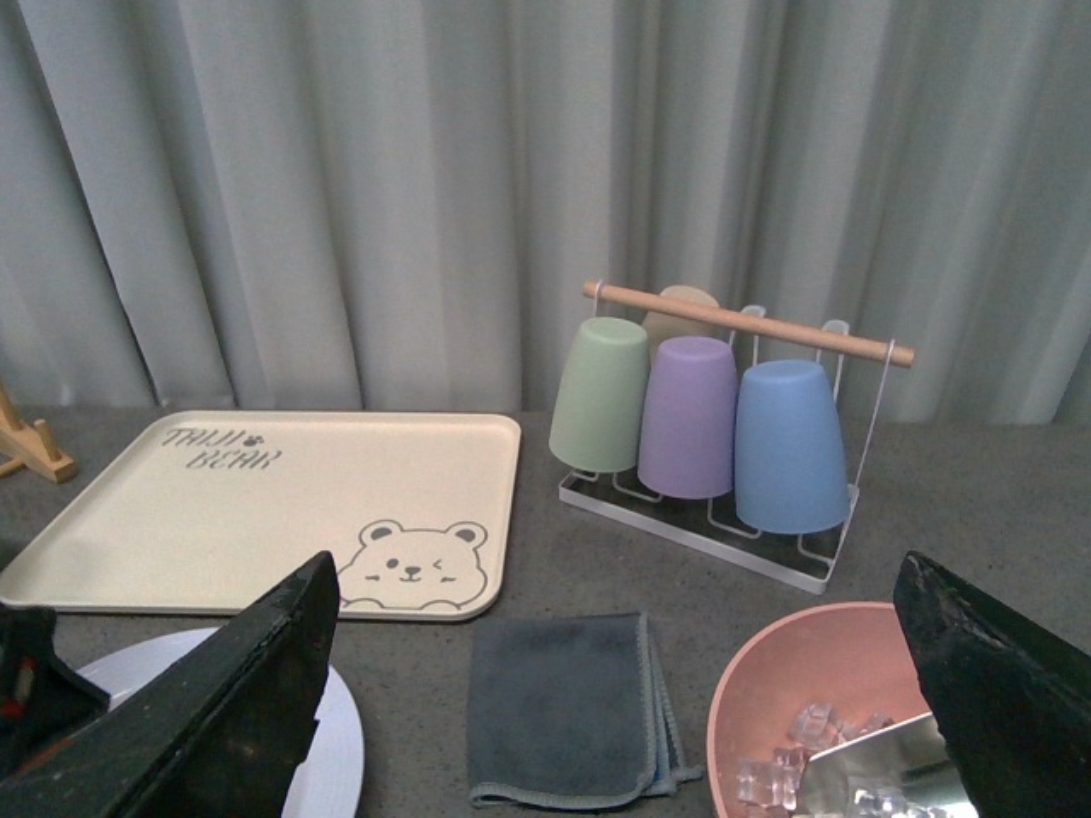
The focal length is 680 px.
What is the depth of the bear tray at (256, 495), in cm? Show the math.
Actual size ~ 38.8 cm
Opposite edges: (63, 509), (508, 518)
Size in the image = sqrt((508 - 63)**2 + (518 - 509)**2) = 445 px
Distance from the camera = focal length * actual size / size in the image = 680 * 38.8 / 445 = 59.3 cm
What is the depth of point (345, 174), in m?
0.630
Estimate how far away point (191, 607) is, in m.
0.491
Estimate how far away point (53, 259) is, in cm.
66.7
